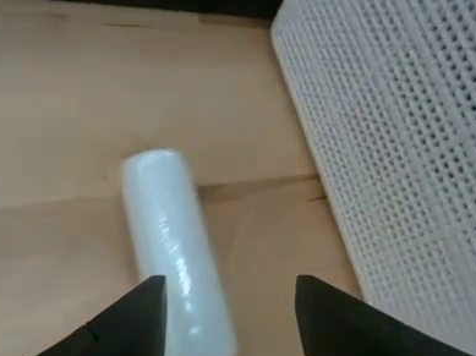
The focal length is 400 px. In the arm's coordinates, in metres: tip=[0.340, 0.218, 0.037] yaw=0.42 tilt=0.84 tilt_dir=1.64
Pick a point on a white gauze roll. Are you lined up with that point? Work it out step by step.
White gauze roll: at (171, 245)
Going straight down, the gripper lands at: (201, 312)
Offset right in the image ≈ -0.011 m
Offset up in the image ≈ 0.022 m
Image right, in the arm's axes = (cos(yaw), sin(yaw)) = (cos(0.42), sin(0.42)) = (0.913, 0.408)
Image up, in the arm's axes = (-sin(yaw), cos(yaw)) = (-0.408, 0.913)
Move = offset right × image right + offset up × image up = -0.011 × (0.913, 0.408) + 0.022 × (-0.408, 0.913) = (-0.019, 0.016) m
Target = tip + move = (0.340, 0.218) + (-0.019, 0.016) = (0.321, 0.234) m
Length of the move = √((-0.019)² + 0.016²) = 0.025 m
Lined up (within 0.02 m)? 0.025 ≥ 0.02, so no
